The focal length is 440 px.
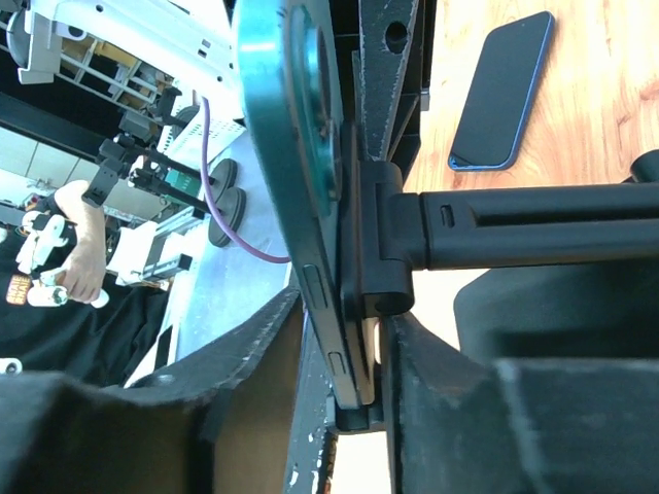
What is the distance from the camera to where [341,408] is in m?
0.158

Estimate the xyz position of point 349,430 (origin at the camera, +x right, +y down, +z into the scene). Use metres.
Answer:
(0.007, 0.066, 0.159)

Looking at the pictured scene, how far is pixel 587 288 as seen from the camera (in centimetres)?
16.3

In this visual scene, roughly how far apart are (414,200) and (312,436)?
38.8 cm

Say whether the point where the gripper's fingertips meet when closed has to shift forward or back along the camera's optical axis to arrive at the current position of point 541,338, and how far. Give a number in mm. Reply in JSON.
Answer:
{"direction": "forward", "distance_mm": 21}

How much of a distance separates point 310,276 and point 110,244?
113.7cm

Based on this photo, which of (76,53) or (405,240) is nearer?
(405,240)

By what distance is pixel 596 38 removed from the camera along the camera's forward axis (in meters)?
0.331

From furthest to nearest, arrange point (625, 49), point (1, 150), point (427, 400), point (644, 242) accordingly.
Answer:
point (1, 150) → point (625, 49) → point (644, 242) → point (427, 400)

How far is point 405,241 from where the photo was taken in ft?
0.378

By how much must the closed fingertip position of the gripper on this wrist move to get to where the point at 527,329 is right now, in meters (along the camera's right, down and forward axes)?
(0.078, 0.017, 0.028)

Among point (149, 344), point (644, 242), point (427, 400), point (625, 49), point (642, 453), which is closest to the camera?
point (642, 453)

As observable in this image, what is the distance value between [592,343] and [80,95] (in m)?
5.003

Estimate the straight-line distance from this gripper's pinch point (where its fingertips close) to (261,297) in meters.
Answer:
0.492

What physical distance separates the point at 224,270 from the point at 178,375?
0.700 m

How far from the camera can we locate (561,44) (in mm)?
357

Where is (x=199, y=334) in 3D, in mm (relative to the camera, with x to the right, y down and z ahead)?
(-218, 148, 757)

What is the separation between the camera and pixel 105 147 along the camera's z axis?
2.401 ft

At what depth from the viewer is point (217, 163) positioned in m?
0.986

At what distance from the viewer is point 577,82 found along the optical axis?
13.11 inches

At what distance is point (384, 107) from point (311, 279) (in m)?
0.071

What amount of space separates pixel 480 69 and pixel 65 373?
3.799 ft

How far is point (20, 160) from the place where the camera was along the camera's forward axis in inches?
150.83

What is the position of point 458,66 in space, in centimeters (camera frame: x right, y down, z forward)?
(13.5, -18.9, 45.3)

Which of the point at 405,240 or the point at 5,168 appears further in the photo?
the point at 5,168

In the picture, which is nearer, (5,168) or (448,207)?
(448,207)

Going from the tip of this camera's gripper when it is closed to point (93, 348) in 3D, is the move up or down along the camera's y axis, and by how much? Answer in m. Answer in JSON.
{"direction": "down", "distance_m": 0.231}
